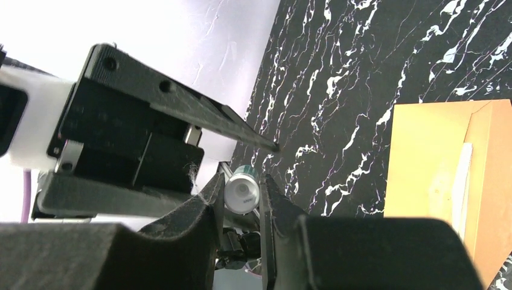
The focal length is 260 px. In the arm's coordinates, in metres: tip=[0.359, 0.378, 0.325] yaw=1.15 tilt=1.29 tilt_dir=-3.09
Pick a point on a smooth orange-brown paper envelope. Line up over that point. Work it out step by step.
Smooth orange-brown paper envelope: pixel (434, 127)
Where the gripper would land: (461, 181)
Gap right in the picture ≈ -0.020 m
Gap up in the picture ≈ 0.070 m
Picture right, in the arm's axes = (cos(yaw), sin(yaw)) = (cos(1.15), sin(1.15)) = (0.408, 0.913)
Picture up, in the arm's axes = (-sin(yaw), cos(yaw)) = (-0.913, 0.408)
Move = gap right × picture right + gap up × picture up = -0.020 × (0.408, 0.913) + 0.070 × (-0.913, 0.408) = (-0.072, 0.010) m
Goal = tip + move = (0.359, 0.378) + (-0.072, 0.010) = (0.287, 0.388) m
Distance to move = √((-0.072)² + 0.010²) = 0.073 m
Lined up to begin with (within 0.02 m)? 0.073 ≥ 0.02, so no
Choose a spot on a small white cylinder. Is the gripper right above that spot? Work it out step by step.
Small white cylinder: pixel (242, 185)
Where the gripper would land: (461, 181)
Gap right in the picture ≈ 0.011 m (measured in the arm's xy plane; from this camera angle, the point appears left of the landing spot)
Gap up in the picture ≈ -0.004 m
Picture right, in the arm's axes = (cos(yaw), sin(yaw)) = (cos(1.15), sin(1.15)) = (0.408, 0.913)
Picture up, in the arm's axes = (-sin(yaw), cos(yaw)) = (-0.913, 0.408)
Move = gap right × picture right + gap up × picture up = 0.011 × (0.408, 0.913) + (-0.004) × (-0.913, 0.408) = (0.008, 0.008) m
Goal = tip + move = (0.359, 0.378) + (0.008, 0.008) = (0.367, 0.386) m
Distance to move = √(0.008² + 0.008²) = 0.011 m
Lined up (within 0.02 m)? 0.011 < 0.02, so yes
